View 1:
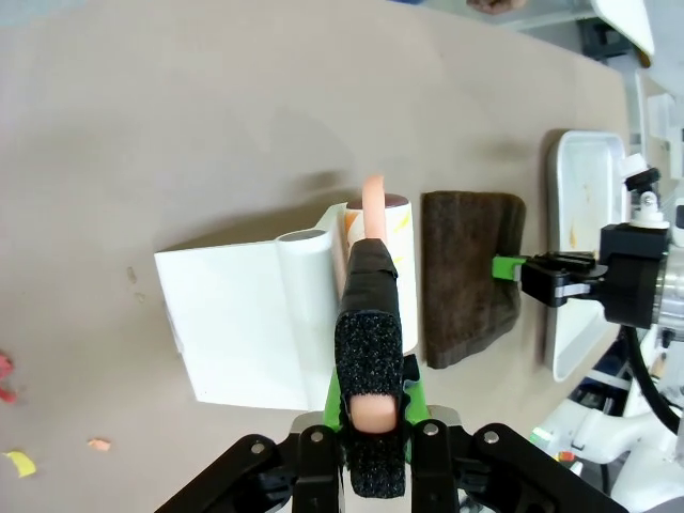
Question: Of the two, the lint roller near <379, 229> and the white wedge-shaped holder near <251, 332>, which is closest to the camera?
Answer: the lint roller

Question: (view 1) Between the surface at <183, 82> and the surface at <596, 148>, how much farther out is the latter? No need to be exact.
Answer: 13 inches

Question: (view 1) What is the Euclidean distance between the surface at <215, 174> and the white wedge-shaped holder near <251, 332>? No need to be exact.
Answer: 4 inches

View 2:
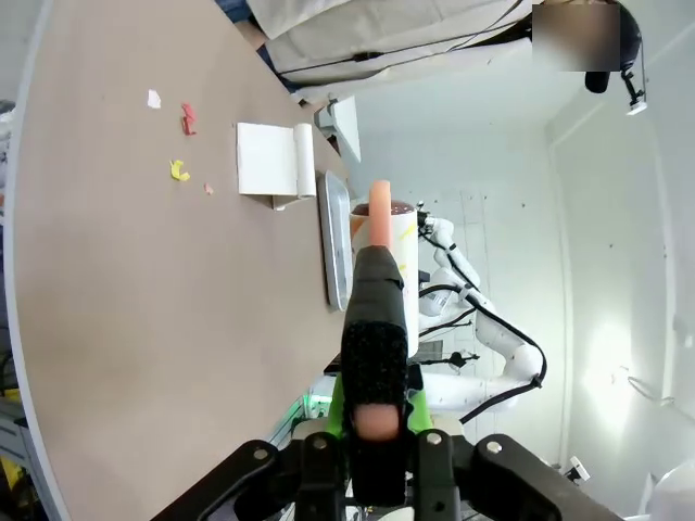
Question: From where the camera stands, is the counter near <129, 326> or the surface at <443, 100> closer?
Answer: the counter near <129, 326>

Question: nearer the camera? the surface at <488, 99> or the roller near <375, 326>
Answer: the roller near <375, 326>

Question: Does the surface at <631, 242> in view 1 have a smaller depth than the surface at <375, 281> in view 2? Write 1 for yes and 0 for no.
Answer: 0

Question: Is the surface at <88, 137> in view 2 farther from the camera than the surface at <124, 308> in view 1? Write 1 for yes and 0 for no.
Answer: 1

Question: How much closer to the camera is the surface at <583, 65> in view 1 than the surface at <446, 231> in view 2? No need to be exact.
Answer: 73 inches

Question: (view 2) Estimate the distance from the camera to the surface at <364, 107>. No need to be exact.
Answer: 154 inches

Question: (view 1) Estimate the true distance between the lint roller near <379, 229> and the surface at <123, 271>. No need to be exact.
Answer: 6 inches

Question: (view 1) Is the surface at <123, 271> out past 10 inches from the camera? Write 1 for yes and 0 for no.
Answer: 0

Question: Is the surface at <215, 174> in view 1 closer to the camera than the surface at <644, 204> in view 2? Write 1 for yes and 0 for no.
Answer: 1

